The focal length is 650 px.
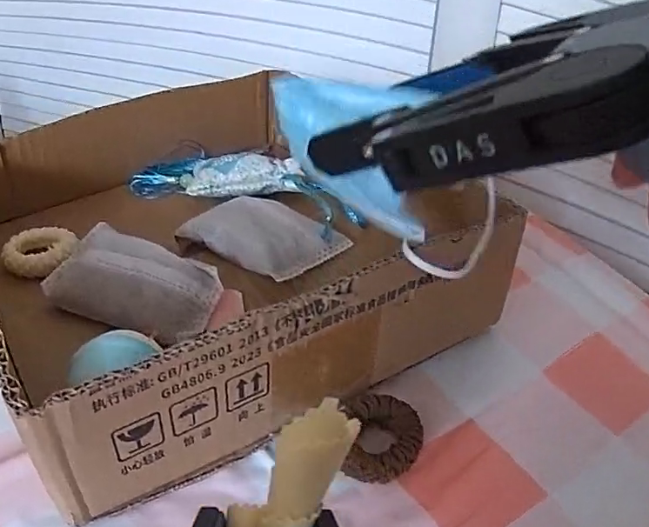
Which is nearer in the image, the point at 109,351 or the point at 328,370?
the point at 109,351

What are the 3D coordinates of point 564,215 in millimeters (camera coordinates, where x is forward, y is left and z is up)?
(536, -207, 47)

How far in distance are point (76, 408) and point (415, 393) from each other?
0.577ft

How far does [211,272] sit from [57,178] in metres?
0.161

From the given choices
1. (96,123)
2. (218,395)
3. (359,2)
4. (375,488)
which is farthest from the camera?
(359,2)

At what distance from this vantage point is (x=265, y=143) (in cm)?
51.2

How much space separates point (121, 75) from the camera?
2.552 ft

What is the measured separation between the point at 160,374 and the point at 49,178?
9.90 inches

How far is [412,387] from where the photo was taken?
326 millimetres

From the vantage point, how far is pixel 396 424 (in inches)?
11.42

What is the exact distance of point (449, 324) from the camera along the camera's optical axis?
0.326 metres

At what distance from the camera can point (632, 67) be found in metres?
0.149

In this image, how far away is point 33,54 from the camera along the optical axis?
0.841 meters

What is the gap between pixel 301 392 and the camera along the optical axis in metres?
0.280

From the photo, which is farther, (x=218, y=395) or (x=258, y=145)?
(x=258, y=145)

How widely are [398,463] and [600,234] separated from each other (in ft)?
1.128

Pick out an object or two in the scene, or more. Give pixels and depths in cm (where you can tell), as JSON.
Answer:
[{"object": "woven ring", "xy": [384, 438]}, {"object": "cardboard box", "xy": [276, 386], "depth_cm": 26.7}, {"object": "table", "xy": [624, 464], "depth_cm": 28.9}]

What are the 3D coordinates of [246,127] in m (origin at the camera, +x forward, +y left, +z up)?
(0.495, 0.059, 0.107)
